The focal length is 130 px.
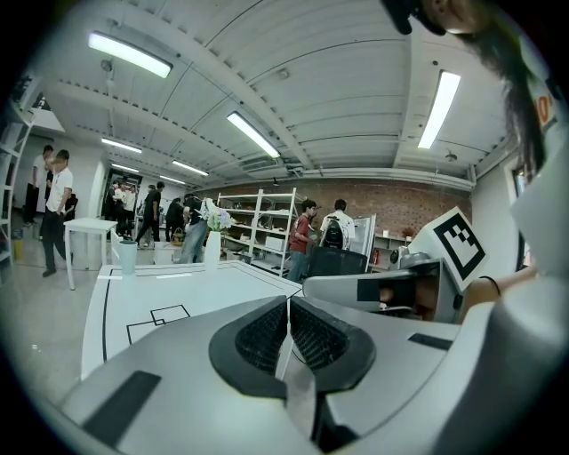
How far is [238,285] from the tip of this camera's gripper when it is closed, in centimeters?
52.6

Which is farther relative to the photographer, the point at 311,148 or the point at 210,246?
the point at 311,148

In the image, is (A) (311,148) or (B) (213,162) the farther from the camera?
(B) (213,162)

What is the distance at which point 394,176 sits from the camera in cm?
213.9

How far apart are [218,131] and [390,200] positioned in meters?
3.88

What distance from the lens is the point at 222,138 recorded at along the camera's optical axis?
2.54m

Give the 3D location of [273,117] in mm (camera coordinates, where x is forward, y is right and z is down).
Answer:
(1766, -210, -1764)

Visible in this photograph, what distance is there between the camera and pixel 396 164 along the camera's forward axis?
2.06 m

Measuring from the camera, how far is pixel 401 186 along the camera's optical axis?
2.25 metres

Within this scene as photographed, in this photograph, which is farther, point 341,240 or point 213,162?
point 213,162

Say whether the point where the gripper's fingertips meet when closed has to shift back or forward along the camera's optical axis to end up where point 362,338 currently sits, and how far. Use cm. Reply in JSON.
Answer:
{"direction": "back", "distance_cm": 4.3}

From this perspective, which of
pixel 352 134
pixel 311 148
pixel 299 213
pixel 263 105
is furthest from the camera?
pixel 299 213

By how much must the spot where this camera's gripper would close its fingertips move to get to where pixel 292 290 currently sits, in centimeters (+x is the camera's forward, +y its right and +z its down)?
(48.0, 1.7, 23.1)

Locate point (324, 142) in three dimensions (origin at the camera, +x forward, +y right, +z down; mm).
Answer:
(2215, 698, -1618)

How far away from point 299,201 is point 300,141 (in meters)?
1.31

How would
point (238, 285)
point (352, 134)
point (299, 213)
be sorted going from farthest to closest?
1. point (299, 213)
2. point (352, 134)
3. point (238, 285)

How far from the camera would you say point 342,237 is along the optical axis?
184.9 centimetres

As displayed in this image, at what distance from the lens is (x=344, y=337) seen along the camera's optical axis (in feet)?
0.23

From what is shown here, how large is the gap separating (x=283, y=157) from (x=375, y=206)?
242.9 centimetres

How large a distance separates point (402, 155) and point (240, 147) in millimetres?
3549

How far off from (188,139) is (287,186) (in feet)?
9.08

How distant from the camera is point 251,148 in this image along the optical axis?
2916 mm

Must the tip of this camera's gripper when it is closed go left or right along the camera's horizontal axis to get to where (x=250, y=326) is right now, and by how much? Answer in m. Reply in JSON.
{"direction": "left", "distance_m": 0.033}

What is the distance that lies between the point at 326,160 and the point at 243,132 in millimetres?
1949

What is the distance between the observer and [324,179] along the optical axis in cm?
312.9

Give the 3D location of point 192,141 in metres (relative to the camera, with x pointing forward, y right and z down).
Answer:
(2.461, -2.221, -2.064)

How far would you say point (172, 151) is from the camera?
3020mm
